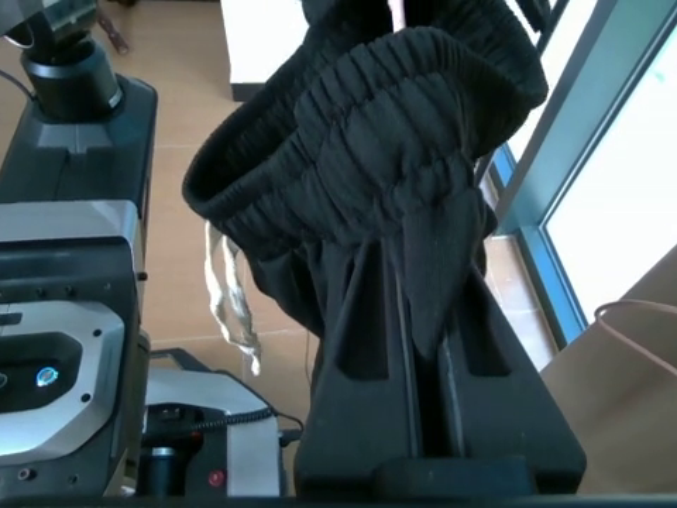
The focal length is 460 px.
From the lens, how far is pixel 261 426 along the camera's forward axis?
39.23 inches

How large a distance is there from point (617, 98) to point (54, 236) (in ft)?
4.277

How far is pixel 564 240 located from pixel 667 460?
86.9cm

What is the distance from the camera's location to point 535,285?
1.432 metres

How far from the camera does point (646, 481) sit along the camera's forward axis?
82.2 cm

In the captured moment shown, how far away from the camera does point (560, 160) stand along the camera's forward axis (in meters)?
1.363

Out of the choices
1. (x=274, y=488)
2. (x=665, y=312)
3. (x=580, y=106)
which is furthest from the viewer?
(x=580, y=106)

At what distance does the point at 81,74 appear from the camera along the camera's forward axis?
519mm

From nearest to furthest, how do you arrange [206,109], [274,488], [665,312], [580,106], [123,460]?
[123,460], [665,312], [274,488], [580,106], [206,109]

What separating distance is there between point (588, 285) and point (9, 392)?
146.1cm

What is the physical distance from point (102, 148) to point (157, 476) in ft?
2.322

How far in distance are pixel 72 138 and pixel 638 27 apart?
1.178 meters

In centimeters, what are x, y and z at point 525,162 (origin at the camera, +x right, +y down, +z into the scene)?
(60.3, -29.3, 141.3)

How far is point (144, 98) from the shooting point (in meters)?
0.596

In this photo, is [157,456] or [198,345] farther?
[198,345]

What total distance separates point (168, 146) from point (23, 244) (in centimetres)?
138.6

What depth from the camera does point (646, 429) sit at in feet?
2.691

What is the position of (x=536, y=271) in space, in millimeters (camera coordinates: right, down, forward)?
(652, 58, 1440)

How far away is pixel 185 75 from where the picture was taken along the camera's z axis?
1.993m

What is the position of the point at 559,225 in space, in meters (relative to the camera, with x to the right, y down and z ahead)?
(0.777, -0.102, 1.532)

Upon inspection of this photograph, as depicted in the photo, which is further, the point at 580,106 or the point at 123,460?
the point at 580,106

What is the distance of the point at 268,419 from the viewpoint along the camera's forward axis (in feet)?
3.303

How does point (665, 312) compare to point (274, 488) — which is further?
point (274, 488)
